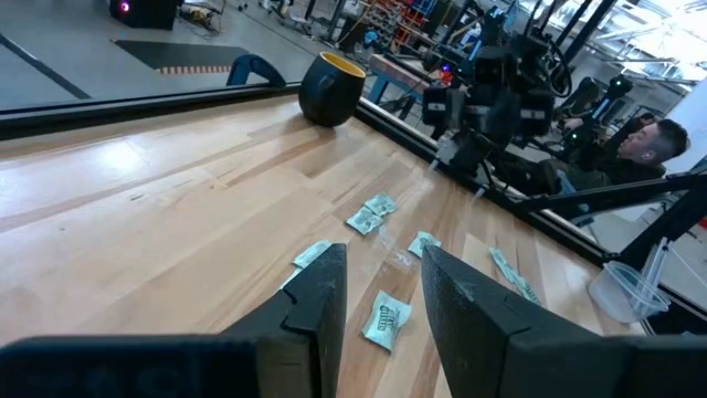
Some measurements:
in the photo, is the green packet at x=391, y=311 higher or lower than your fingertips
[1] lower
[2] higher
1
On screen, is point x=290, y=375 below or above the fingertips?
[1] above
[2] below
2
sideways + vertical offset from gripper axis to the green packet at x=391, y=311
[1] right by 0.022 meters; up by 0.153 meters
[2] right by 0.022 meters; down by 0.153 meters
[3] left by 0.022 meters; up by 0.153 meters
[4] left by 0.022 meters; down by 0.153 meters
2
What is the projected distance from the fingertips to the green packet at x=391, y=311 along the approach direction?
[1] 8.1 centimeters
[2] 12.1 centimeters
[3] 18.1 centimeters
3
